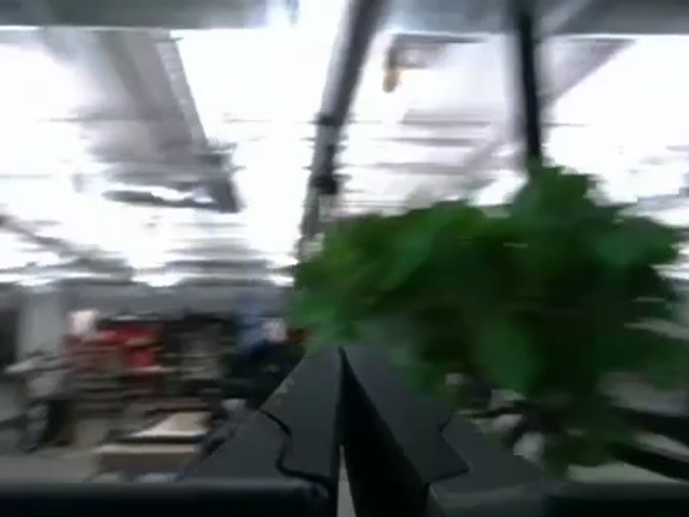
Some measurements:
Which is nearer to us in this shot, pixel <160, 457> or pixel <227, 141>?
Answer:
pixel <160, 457>
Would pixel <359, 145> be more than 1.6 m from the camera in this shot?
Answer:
yes
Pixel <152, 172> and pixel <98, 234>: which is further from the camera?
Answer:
pixel <98, 234>
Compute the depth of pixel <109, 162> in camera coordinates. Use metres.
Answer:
approx. 3.74 m
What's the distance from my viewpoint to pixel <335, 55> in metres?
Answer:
approx. 2.72 m
